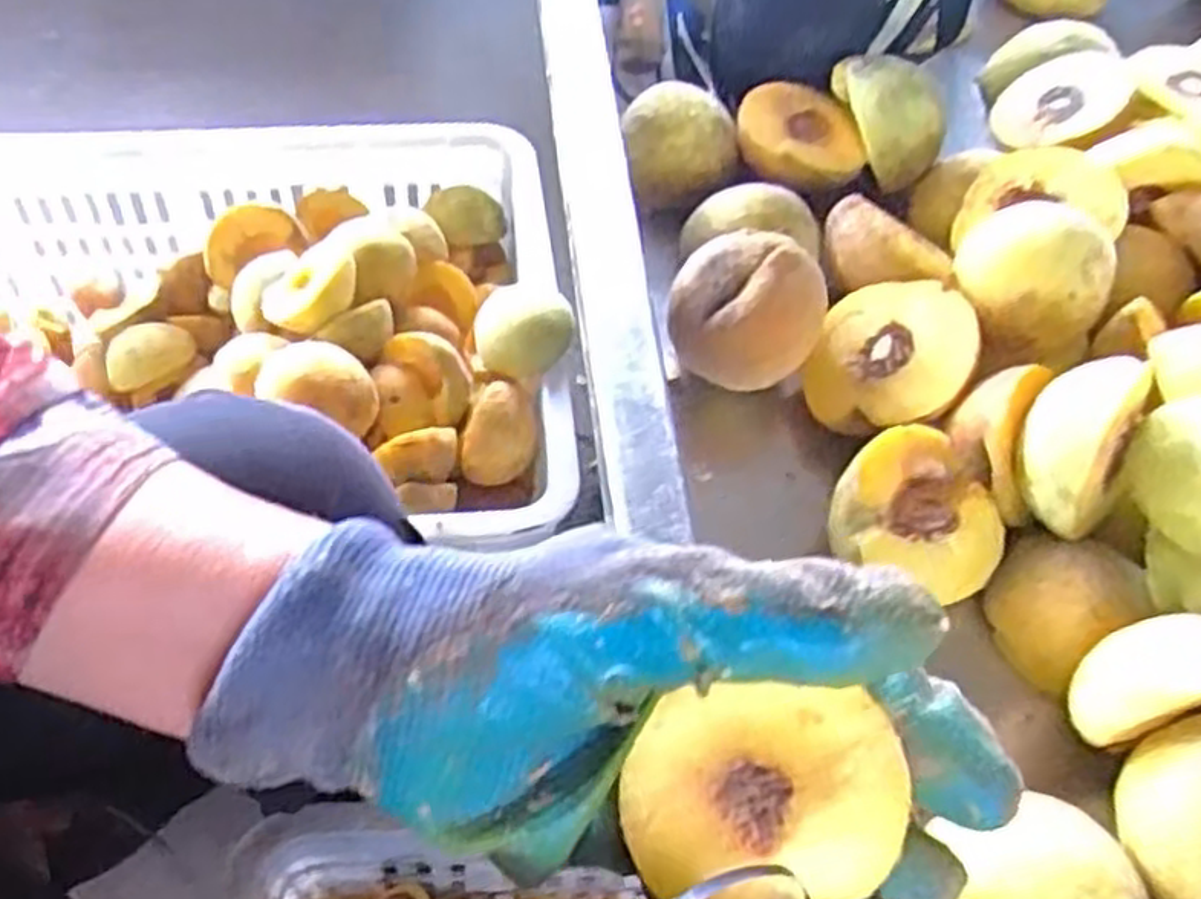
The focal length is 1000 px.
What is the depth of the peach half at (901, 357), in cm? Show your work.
Edge pixels: (801, 368), (978, 366)
True span ≈ 7.3 cm
Apparent span = √((978 - 801)² + (368 - 366)²) = 177 px
Distance = focal length × true span / apparent span = 1000 × 7.3 / 177 = 41.2 cm
